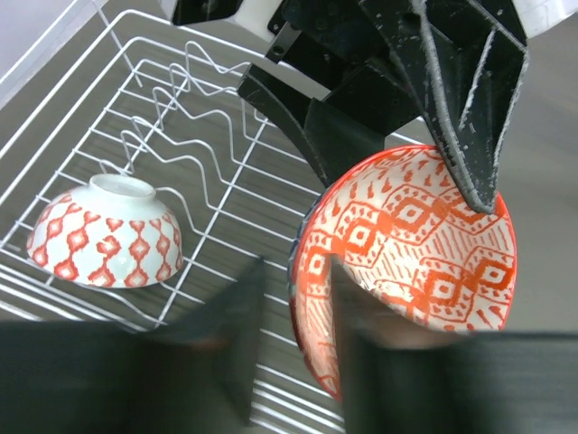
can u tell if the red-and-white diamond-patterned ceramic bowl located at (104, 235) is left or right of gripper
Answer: I'm going with left.
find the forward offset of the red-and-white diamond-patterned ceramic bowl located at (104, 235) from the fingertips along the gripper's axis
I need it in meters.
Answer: 0.066 meters ahead.
